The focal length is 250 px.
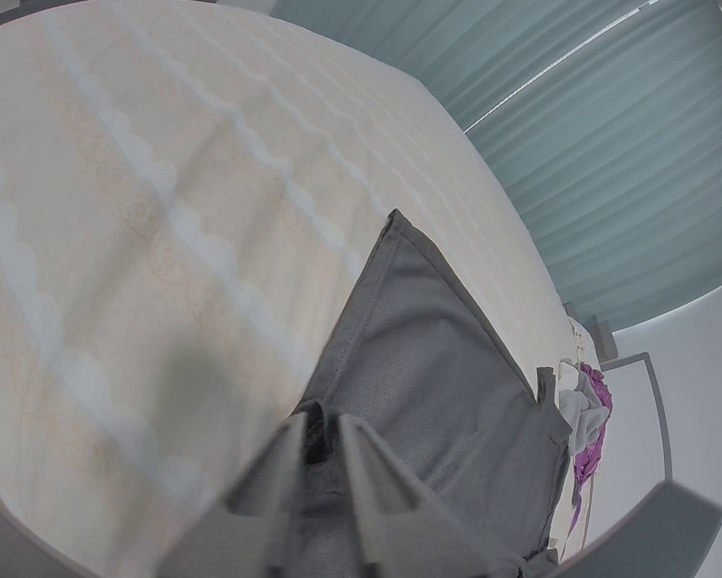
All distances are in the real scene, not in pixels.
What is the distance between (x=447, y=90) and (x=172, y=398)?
1.76 meters

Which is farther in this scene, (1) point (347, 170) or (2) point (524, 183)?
(2) point (524, 183)

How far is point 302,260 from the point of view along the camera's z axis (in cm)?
14.4

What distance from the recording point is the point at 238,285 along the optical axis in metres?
0.11

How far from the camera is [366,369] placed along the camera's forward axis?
5.63 inches

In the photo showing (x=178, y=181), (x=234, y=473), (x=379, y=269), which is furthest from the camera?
(x=379, y=269)

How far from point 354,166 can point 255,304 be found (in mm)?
173

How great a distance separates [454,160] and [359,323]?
0.57 meters

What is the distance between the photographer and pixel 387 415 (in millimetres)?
140

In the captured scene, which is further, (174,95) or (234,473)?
(174,95)

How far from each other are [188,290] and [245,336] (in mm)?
34

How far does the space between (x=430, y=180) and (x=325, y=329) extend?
315mm

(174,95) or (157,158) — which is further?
(174,95)

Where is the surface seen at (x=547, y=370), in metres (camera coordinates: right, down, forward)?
(0.357, 0.149, 0.408)

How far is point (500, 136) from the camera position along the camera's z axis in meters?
1.23

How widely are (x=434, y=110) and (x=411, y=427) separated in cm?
101.8

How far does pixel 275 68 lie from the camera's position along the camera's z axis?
21.8 cm

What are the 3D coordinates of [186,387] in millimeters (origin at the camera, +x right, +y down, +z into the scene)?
(-69, 40, 80)

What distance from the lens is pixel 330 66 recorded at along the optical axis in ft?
1.08

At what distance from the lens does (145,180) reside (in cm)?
9.0

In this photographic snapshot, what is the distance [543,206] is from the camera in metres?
1.32

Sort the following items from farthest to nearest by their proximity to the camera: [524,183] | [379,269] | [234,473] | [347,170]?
[524,183]
[347,170]
[379,269]
[234,473]

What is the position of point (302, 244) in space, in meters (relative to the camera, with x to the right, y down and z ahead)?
(-0.035, -0.027, 0.148)
